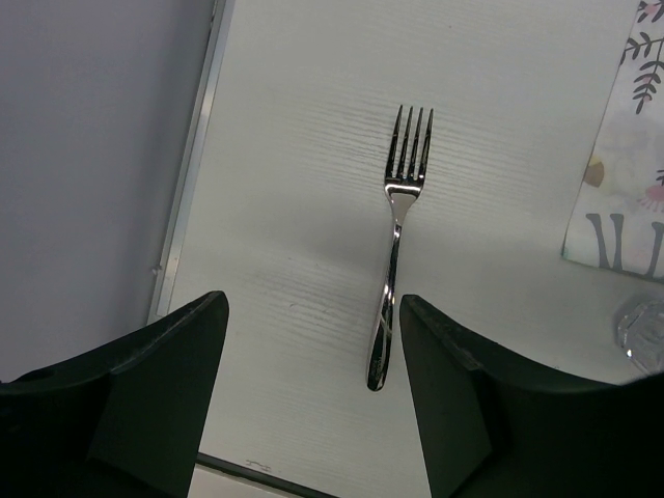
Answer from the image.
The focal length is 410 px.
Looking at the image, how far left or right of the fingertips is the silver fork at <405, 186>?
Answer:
5.6 centimeters to the right.
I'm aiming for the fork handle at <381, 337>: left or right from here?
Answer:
Right.
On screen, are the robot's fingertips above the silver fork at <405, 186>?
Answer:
No.
